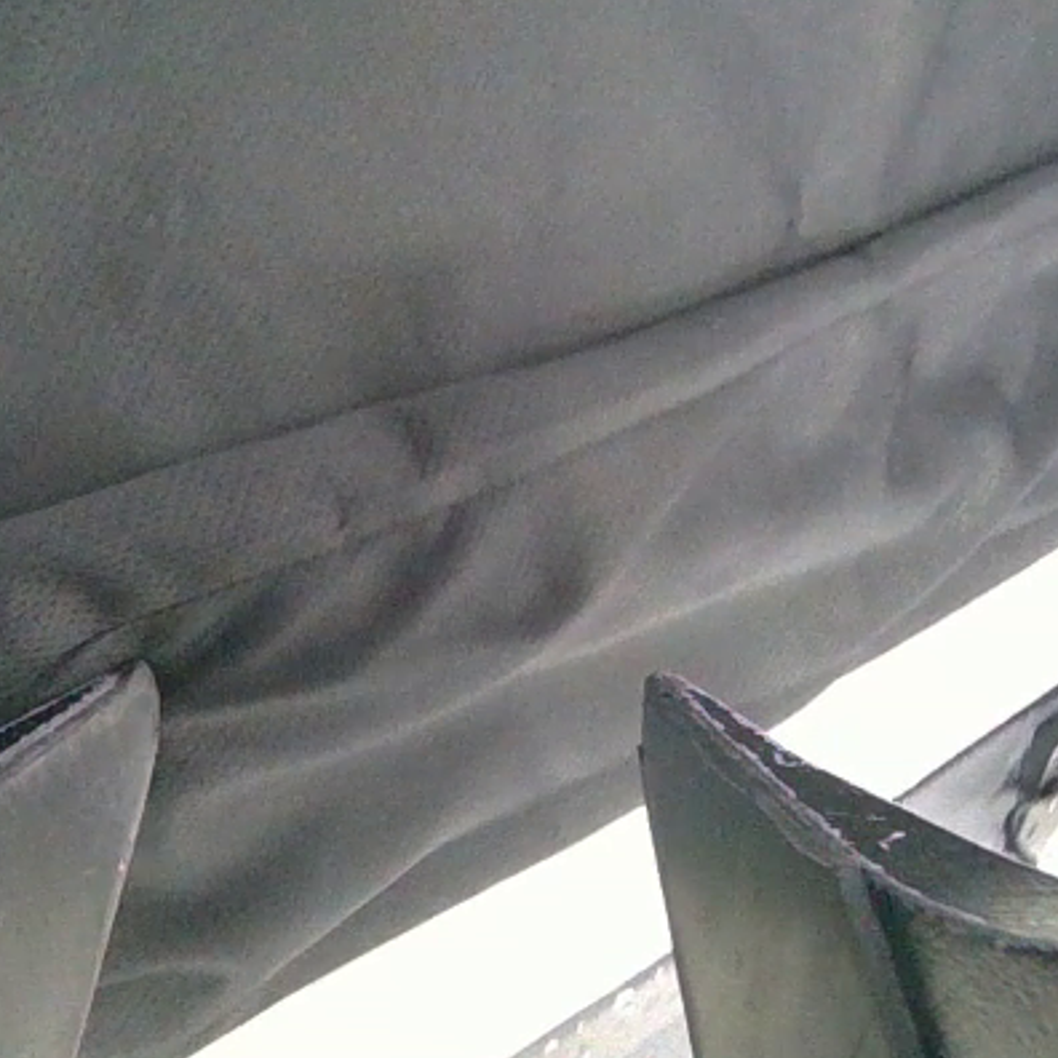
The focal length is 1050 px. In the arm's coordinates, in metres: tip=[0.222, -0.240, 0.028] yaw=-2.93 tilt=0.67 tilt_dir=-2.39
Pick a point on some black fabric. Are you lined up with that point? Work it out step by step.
Black fabric: at (268, 311)
Where the gripper would land if lowered vertically: (344, 651)
Error right in the image ~ -0.006 m
Error up in the image ~ 0.052 m
Image right, in the arm's axes = (cos(yaw), sin(yaw)) = (cos(-2.93), sin(-2.93)) = (-0.978, -0.210)
Image up, in the arm's axes = (-sin(yaw), cos(yaw)) = (0.210, -0.978)
Move = error right * image right + error up * image up = -0.006 * (-0.978, -0.210) + 0.052 * (0.210, -0.978) = (0.017, -0.050) m
Goal = tip + move = (0.222, -0.240) + (0.017, -0.050) = (0.239, -0.290) m
Length of the move = sqrt(0.017**2 + (-0.050)**2) = 0.053 m
Lined up (within 0.02 m)? 0.053 >= 0.02, so no
